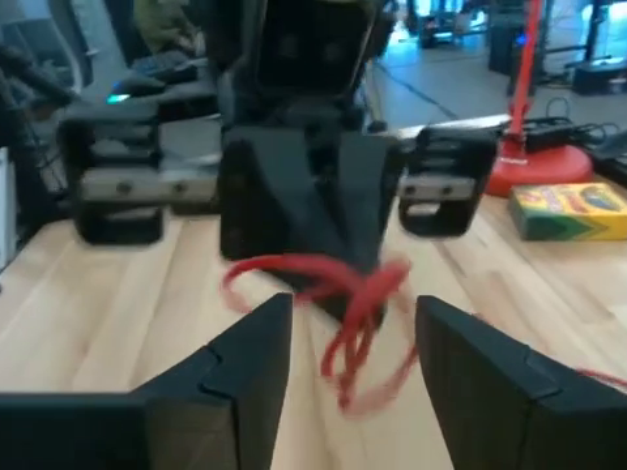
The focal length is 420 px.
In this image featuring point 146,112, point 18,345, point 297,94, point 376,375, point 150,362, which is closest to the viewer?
point 146,112

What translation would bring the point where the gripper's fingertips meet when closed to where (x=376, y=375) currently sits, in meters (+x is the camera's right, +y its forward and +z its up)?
(0.032, 0.186, -0.080)

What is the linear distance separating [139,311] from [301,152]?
295mm

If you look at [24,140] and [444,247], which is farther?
[24,140]

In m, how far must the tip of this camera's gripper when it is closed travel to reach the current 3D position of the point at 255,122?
0.108

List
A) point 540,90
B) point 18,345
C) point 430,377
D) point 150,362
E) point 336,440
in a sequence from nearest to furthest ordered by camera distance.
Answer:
point 430,377, point 336,440, point 150,362, point 18,345, point 540,90

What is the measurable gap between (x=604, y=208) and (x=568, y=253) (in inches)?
2.33

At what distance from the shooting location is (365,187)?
0.155 m

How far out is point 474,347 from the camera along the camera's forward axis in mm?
74

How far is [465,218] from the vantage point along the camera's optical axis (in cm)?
21.4

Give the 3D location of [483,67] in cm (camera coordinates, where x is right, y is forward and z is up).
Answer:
(178.7, 436.9, 175.6)

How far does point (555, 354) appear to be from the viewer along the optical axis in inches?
11.45

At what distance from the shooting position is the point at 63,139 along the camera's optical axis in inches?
5.90

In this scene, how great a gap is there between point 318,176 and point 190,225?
1.264ft

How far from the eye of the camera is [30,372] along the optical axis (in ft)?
1.105

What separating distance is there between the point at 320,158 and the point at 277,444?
18.1 centimetres

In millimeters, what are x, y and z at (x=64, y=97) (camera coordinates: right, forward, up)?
(-303, 518, 168)

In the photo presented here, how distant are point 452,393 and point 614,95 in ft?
13.979

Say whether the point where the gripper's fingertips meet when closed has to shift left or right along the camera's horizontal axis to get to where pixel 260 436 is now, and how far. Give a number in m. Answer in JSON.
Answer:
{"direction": "left", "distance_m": 0.022}

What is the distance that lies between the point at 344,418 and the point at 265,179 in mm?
185

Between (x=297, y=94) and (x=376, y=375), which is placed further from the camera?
(x=376, y=375)

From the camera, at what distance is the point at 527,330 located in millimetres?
313

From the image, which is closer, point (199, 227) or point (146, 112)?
point (146, 112)

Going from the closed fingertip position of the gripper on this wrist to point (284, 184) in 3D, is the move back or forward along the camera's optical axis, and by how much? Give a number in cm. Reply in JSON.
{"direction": "forward", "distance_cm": 4.1}

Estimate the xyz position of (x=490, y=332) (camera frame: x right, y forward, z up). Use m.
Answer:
(0.034, 0.080, -0.019)

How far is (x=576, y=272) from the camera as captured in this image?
0.364 m

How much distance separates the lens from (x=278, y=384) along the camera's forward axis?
0.088 meters
